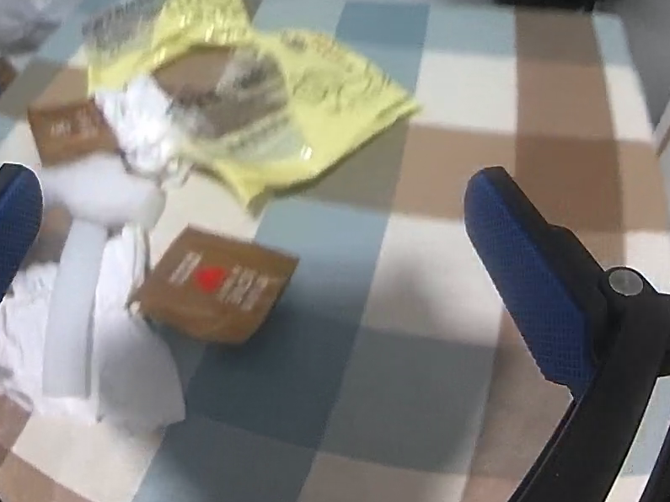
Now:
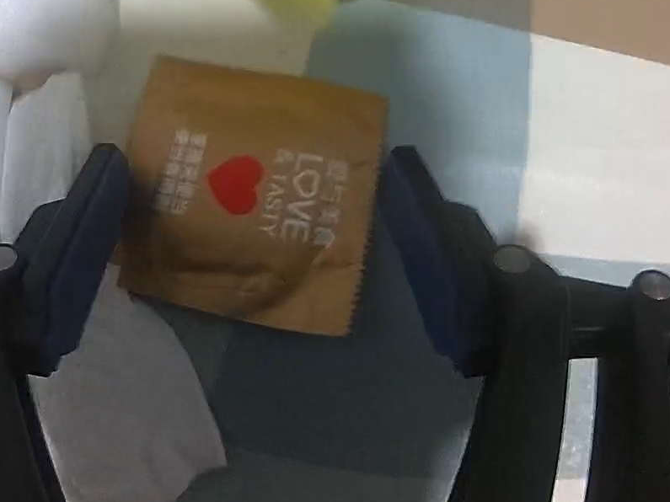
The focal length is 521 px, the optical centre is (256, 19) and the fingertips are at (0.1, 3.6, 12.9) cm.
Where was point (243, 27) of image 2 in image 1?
[227, 211]
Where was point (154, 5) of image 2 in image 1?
[184, 199]
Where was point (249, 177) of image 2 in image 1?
[217, 276]
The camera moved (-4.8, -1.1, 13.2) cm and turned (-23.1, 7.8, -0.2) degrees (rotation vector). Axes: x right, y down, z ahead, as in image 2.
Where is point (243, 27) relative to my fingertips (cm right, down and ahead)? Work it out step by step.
Match in image 1: (227, 211)
Lens distortion: small
Corrected for the turn = (227, 211) rotated by (23.1, -7.8, 0.2) degrees = (158, -6)
Shift in x = 158 − 243 = -85 px
Pixels from centre = 158 − 256 = -98 px
Depth = (focal length × move right − pixels from centre × move ahead) / shift = (521 × (-4.8) − (-98) × 13.2) / (-85) = (-2500.8 − (-1293.6)) / (-85) = -1207.2 / (-85) = 14.2 cm
Right of the camera = (x − centre x) × depth / focal length = (243 − 256) × 14.2 / 521 = -0.4 cm
Down from the camera = (y − centre y) × depth / focal length = (27 − 19) × 14.2 / 521 = 0.2 cm
From the fingertips = (right, down, depth) − fingertips = (-0.4, 0.2, 14.2) − (0.1, 3.6, 12.9) = (-0.5, -3.4, 1.3) cm
Between the fingers? no
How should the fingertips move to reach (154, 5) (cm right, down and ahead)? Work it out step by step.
Match in image 1: (184, 199)
Lens distortion: too large to triangulate
Estimated depth ≈ 14.7 cm
Right of the camera = (x − centre x) × depth / focal length = (154 − 256) × 14.7 / 521 = -2.9 cm
Down from the camera = (y − centre y) × depth / focal length = (5 − 19) × 14.7 / 521 = -0.4 cm
From the fingertips = (right, down, depth) − fingertips = (-2.9, -0.4, 14.7) − (0.1, 3.6, 12.9) = (-3.0, -4.0, 1.8) cm
Between the fingers? no
